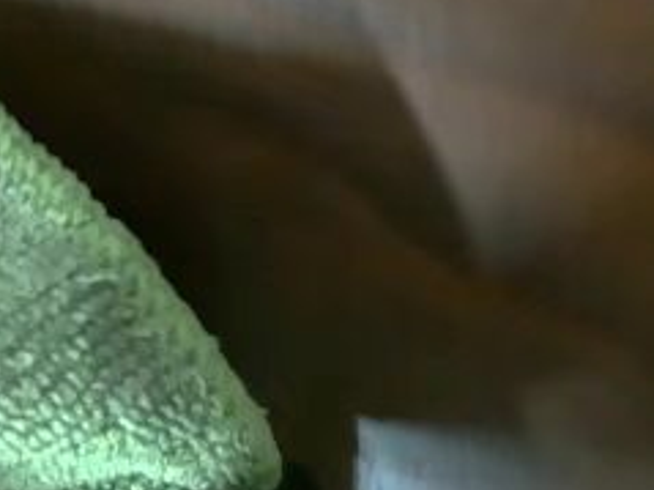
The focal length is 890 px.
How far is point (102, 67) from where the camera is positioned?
0.10 m

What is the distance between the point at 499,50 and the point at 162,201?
0.04 meters

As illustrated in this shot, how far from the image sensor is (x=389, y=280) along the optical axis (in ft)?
0.34

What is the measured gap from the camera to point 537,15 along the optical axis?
0.301 feet

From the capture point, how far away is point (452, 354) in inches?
4.07

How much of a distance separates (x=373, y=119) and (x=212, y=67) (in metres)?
0.02

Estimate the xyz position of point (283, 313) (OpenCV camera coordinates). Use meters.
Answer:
(-0.006, 0.008, 0.108)

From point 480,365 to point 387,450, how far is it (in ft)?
0.05

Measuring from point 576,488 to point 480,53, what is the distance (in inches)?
1.96

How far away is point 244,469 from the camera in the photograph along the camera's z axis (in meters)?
0.10

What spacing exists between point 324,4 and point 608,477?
0.06 m

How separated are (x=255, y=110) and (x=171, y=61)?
0.01 metres

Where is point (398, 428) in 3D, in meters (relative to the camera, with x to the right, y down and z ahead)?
(0.008, 0.022, 0.108)

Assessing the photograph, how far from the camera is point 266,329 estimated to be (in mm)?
109

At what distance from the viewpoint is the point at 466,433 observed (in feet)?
0.35

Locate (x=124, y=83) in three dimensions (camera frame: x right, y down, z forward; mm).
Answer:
(-25, -20, 105)

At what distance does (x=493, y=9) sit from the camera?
9.2 centimetres

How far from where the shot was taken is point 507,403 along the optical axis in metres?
0.10
